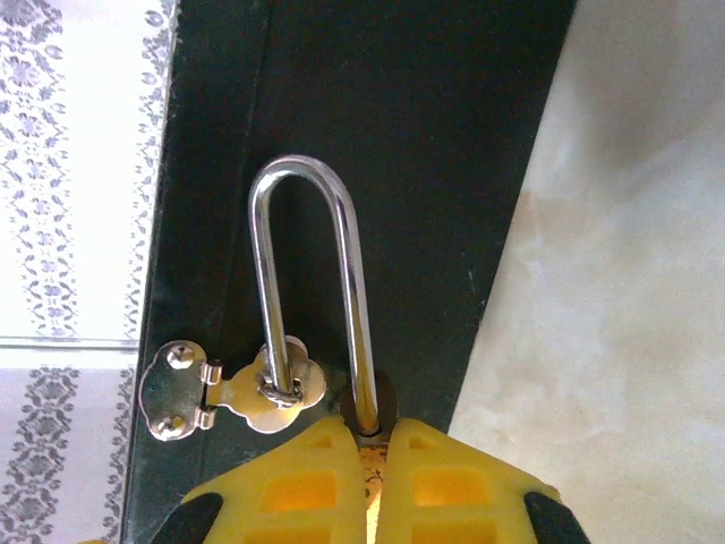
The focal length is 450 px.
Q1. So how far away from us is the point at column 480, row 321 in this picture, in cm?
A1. 12.5

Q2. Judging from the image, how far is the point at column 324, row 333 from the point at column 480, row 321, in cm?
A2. 4.6

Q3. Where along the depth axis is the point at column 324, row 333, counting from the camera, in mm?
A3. 107

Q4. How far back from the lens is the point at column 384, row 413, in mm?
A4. 90

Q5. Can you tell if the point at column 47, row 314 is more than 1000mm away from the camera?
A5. no

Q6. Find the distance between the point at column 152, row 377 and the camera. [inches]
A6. 3.7

